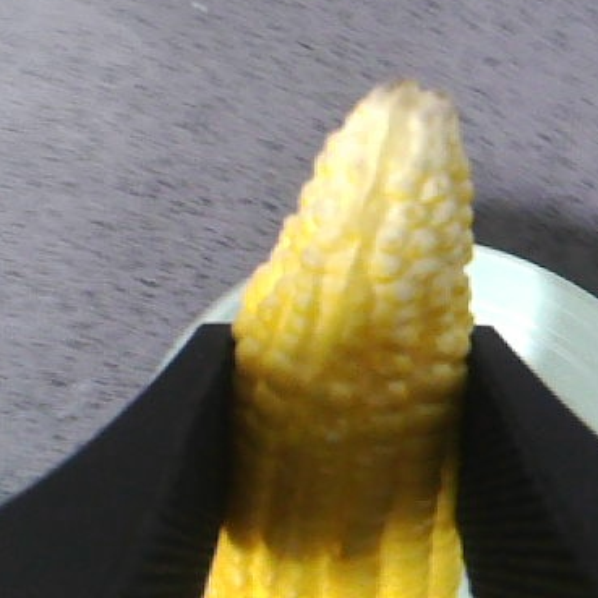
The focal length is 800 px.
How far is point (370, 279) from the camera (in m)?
0.103
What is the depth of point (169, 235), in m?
0.300
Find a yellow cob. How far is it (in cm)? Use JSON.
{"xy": [355, 321], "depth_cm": 10.3}
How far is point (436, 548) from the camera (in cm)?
11.0
